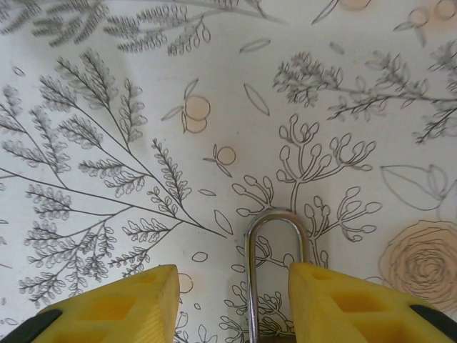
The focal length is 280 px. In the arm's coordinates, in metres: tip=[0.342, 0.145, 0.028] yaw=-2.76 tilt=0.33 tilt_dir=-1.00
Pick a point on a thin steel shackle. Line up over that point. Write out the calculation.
Thin steel shackle: at (267, 216)
Going straight down, the gripper lands at: (236, 257)
Gap right in the picture ≈ 0.012 m
Gap up in the picture ≈ 0.018 m
Picture right, in the arm's axes = (cos(yaw), sin(yaw)) = (cos(-2.76), sin(-2.76)) = (-0.928, -0.372)
Picture up, in the arm's axes = (-sin(yaw), cos(yaw)) = (0.372, -0.928)
Move = gap right × picture right + gap up × picture up = 0.012 × (-0.928, -0.372) + 0.018 × (0.372, -0.928) = (-0.004, -0.021) m
New position = tip + move = (0.342, 0.145) + (-0.004, -0.021) = (0.338, 0.124) m
Distance to move = √((-0.004)² + (-0.021)²) = 0.021 m
Lined up before moving (within 0.02 m)? 0.021 ≥ 0.02, so no
